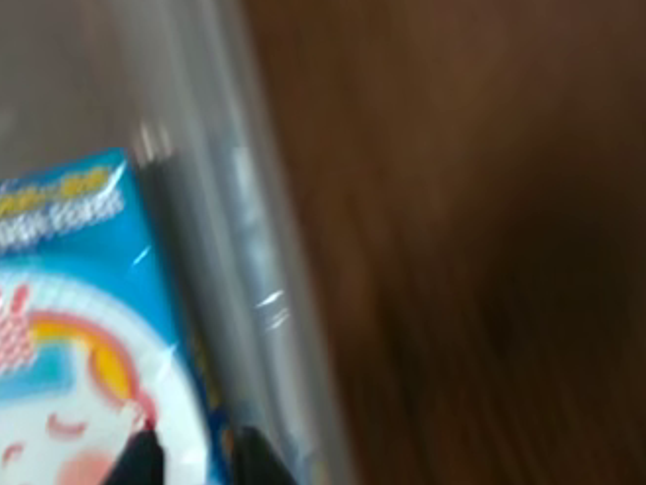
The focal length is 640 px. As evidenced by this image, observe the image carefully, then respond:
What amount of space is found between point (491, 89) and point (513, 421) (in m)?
0.11

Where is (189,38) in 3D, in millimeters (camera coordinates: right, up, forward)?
(-43, 66, 200)

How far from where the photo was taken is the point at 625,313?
247 mm

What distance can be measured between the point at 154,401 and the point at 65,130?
0.09 meters

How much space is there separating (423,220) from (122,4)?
0.397ft

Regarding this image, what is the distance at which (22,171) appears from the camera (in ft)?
0.60

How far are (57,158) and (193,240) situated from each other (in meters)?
0.05

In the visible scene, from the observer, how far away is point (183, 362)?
171 mm

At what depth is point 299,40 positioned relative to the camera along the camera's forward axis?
21.2cm

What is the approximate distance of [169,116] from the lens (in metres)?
0.20

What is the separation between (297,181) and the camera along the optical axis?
0.21 metres

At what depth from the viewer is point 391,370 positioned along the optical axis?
0.22 m

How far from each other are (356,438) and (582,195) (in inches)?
4.54

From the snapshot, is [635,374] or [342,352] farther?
[635,374]

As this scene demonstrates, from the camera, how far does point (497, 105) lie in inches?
9.17

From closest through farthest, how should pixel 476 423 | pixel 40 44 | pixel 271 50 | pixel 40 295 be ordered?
pixel 40 295
pixel 40 44
pixel 271 50
pixel 476 423

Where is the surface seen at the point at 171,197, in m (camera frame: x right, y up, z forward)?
(-0.048, 0.014, 0.199)

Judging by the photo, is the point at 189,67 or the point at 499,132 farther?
the point at 499,132

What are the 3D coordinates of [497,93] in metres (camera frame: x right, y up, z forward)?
(0.058, 0.051, 0.233)

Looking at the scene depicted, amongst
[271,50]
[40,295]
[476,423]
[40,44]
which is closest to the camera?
[40,295]

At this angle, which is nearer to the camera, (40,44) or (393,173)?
(40,44)

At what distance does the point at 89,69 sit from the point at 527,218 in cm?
15.5

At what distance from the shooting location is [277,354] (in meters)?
0.21
